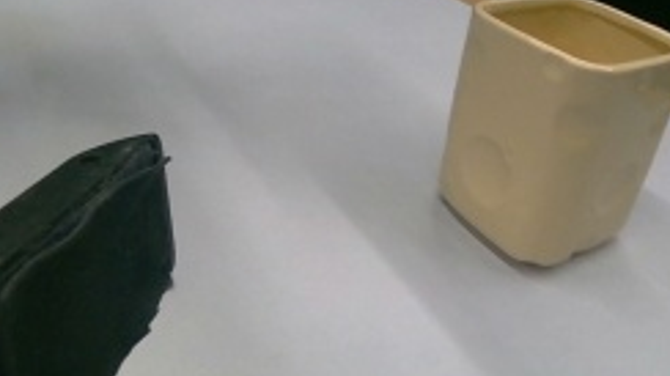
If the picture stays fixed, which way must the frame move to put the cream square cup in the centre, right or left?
right
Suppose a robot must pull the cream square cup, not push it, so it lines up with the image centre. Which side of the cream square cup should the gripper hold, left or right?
left
